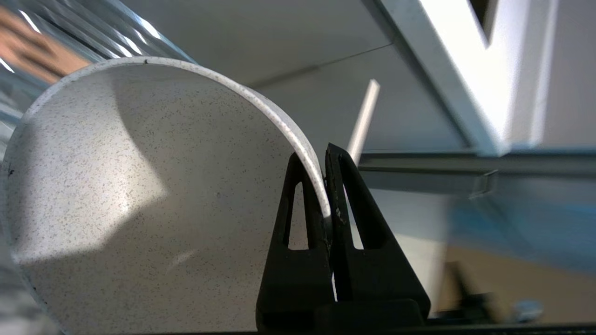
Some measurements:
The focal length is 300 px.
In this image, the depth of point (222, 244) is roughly 177 millimetres.
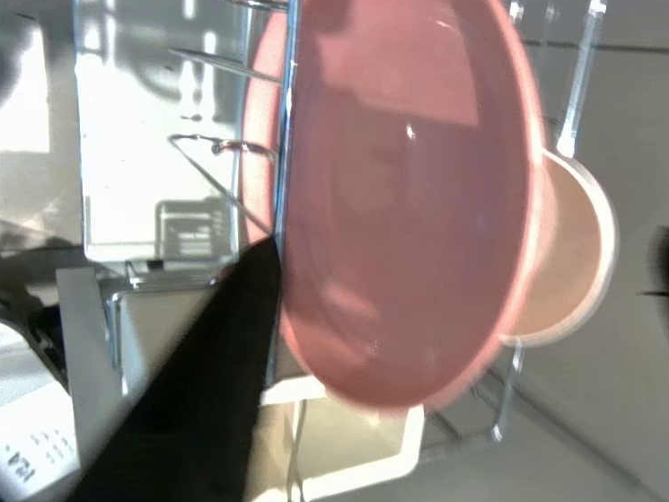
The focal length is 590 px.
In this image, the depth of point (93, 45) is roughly 572 millimetres.
